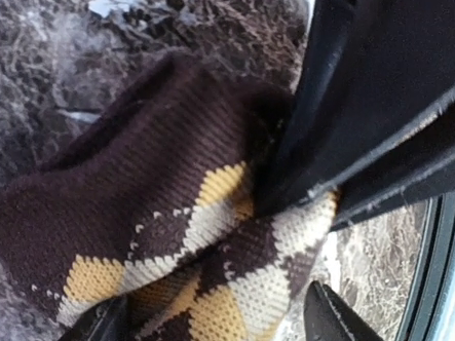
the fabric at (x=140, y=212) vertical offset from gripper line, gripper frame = up by 3 centimetres
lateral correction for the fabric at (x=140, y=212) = left
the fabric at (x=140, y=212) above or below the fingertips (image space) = above
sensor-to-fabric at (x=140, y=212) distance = 8 centimetres
